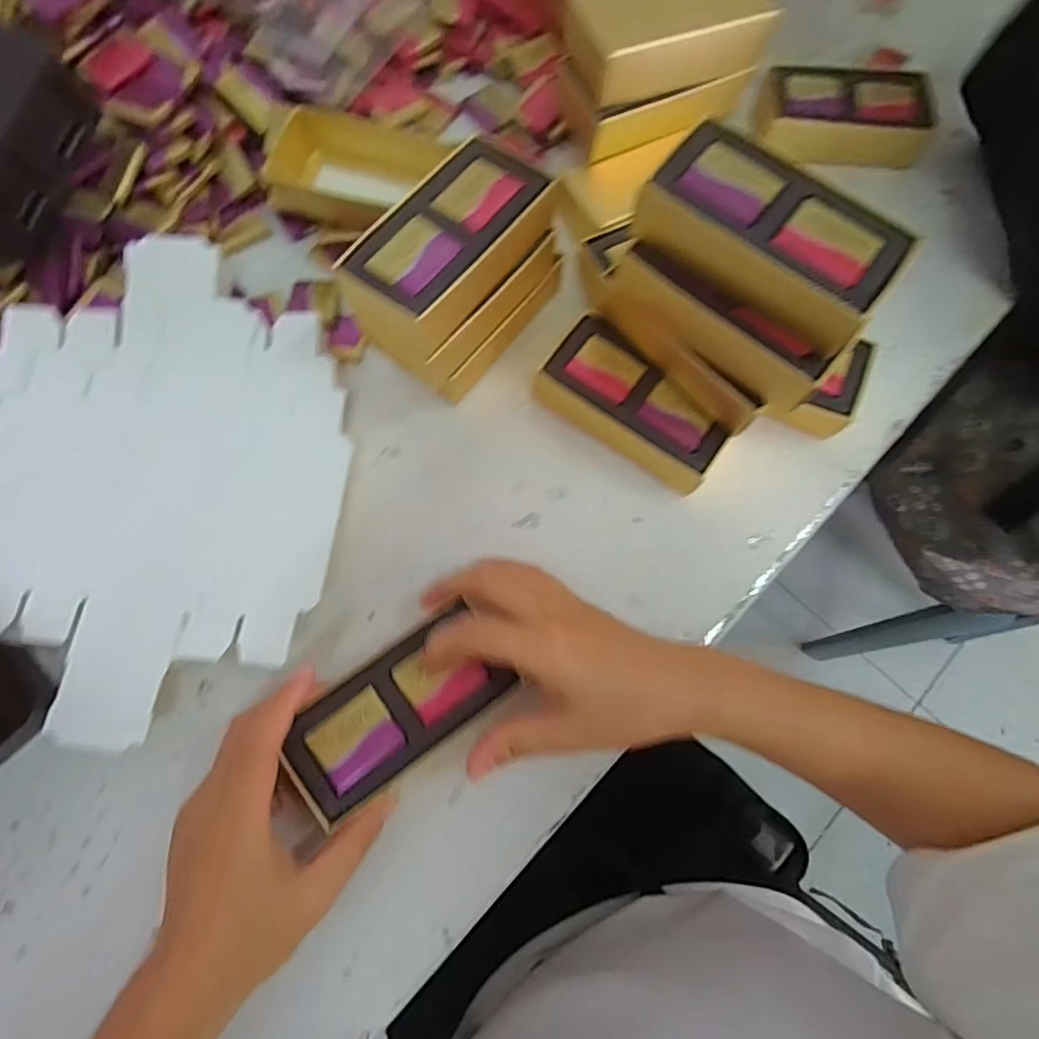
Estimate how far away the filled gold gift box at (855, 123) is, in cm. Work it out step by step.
Endpoints: (752, 114), (936, 122)
Physical size ≈ 13.4 cm
Apparent size = √((936 - 752)² + (122 - 114)²) = 184 px
Focal length ≈ 560 px
Depth = focal length × physical size / apparent size = 560 × 13.4 / 184 = 40.8 cm
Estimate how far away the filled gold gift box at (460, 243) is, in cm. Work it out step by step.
Endpoints: (528, 163), (363, 333)
Physical size ≈ 12.4 cm
Apparent size = √((528 - 363)² + (333 - 163)²) = 237 px
Depth = focal length × physical size / apparent size = 560 × 12.4 / 237 = 29.3 cm
